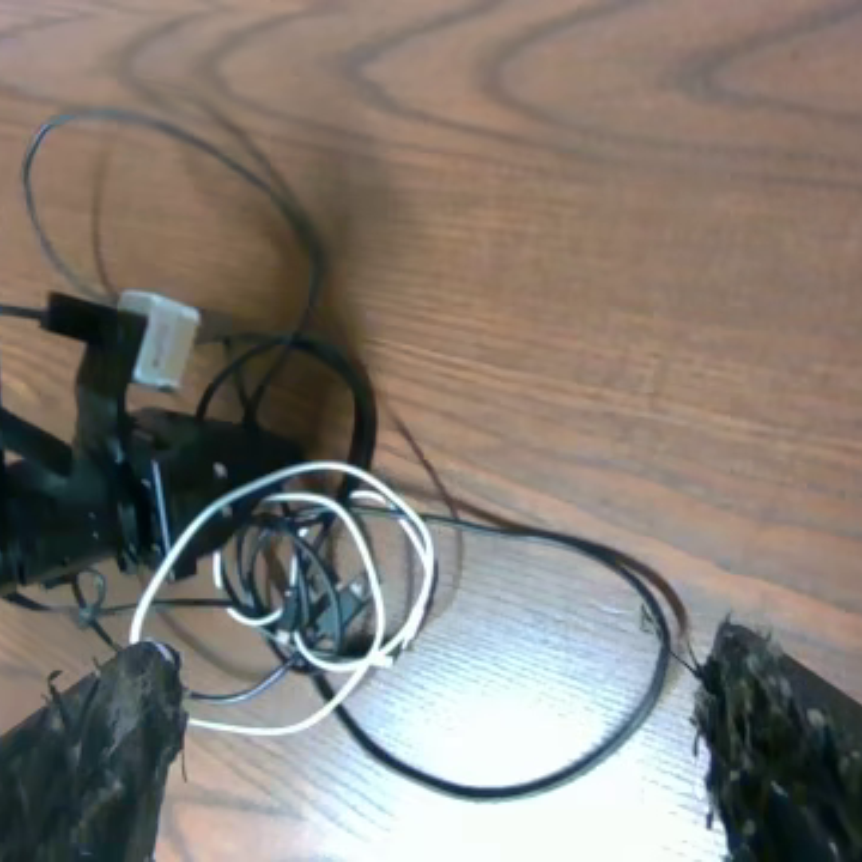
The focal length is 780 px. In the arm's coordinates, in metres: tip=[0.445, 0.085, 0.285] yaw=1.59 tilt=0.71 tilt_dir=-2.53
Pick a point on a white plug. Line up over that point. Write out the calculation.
White plug: pixel (171, 314)
Going straight down, the gripper lands at: (691, 586)
Gap right in the picture: about -0.210 m
Gap up in the picture: about 0.122 m
Picture right, in the arm's axes = (cos(yaw), sin(yaw)) = (cos(1.59), sin(1.59)) = (-0.019, 1.000)
Picture up, in the arm's axes = (-sin(yaw), cos(yaw)) = (-1.000, -0.019)
Move = gap right * picture right + gap up * picture up = -0.210 * (-0.019, 1.000) + 0.122 * (-1.000, -0.019) = (-0.118, -0.212) m
Goal = tip + move = (0.445, 0.085) + (-0.118, -0.212) = (0.327, -0.127) m
Length of the move = sqrt((-0.118)^2 + (-0.212)^2) = 0.243 m
Already lined up (within 0.02 m)? 0.243 >= 0.02, so no
